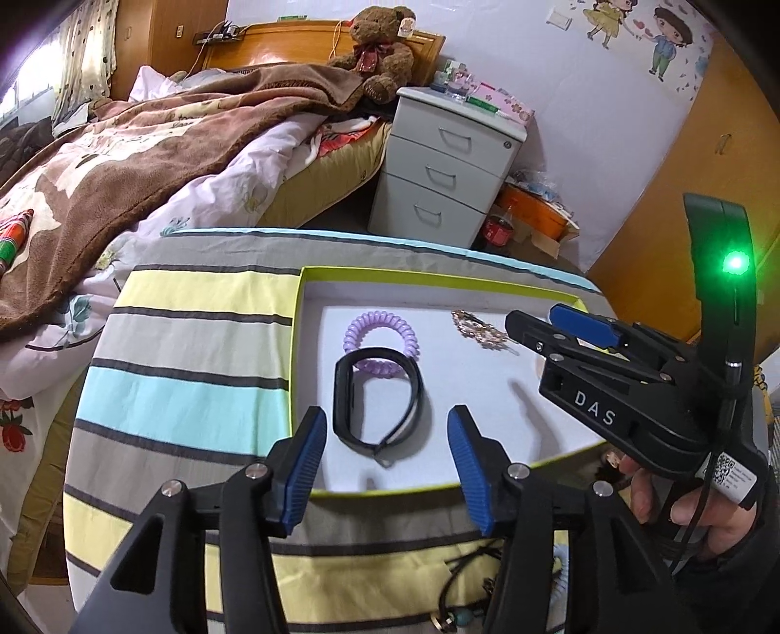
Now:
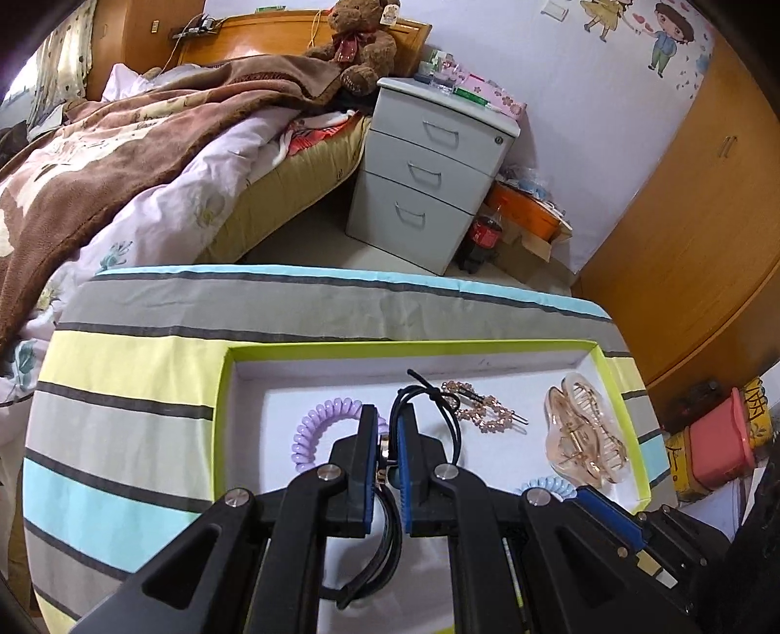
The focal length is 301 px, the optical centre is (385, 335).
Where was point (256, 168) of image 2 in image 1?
[291, 166]
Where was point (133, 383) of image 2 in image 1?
[214, 303]
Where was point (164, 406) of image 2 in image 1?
[242, 317]
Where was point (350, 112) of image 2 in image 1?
[372, 119]
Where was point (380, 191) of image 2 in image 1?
[400, 192]
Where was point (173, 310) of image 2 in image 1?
[248, 256]
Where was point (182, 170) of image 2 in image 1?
[228, 164]
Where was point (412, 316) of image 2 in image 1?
[430, 268]
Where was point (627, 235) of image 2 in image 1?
[632, 234]
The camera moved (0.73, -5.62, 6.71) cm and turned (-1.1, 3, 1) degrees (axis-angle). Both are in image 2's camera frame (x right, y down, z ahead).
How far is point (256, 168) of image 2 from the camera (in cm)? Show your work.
In image 1: (291, 166)
Lens distortion: too large to triangulate
Depth ≈ 49.2 cm
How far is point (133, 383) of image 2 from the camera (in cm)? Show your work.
In image 1: (214, 303)
Lens distortion: too large to triangulate
Depth ≈ 13.2 cm
